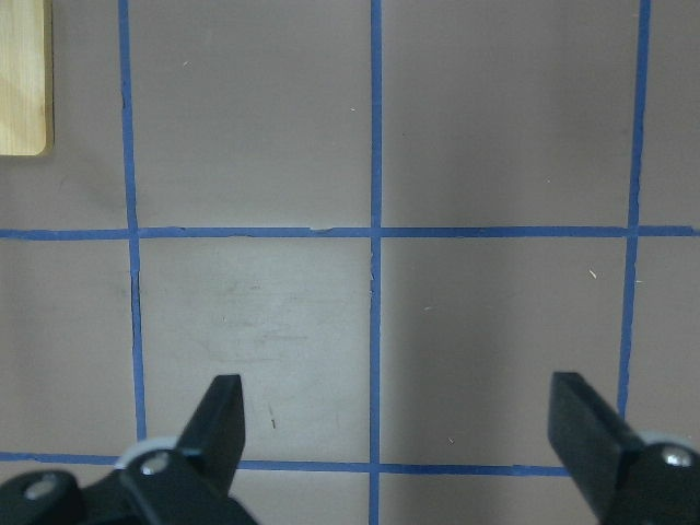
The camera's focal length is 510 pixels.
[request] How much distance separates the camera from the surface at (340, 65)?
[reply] 0.476 m
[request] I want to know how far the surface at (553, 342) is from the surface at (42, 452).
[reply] 0.536 m
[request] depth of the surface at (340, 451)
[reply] 0.514 m
